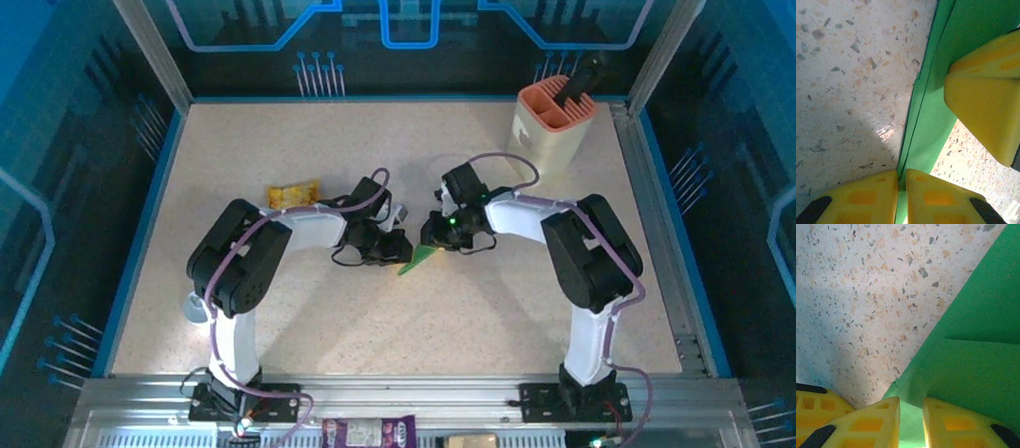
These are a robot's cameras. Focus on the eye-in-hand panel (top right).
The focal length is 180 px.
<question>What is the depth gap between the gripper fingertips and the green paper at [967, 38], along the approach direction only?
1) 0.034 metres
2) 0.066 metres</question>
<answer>1</answer>
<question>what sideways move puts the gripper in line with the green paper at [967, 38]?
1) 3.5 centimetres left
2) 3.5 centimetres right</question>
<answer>2</answer>
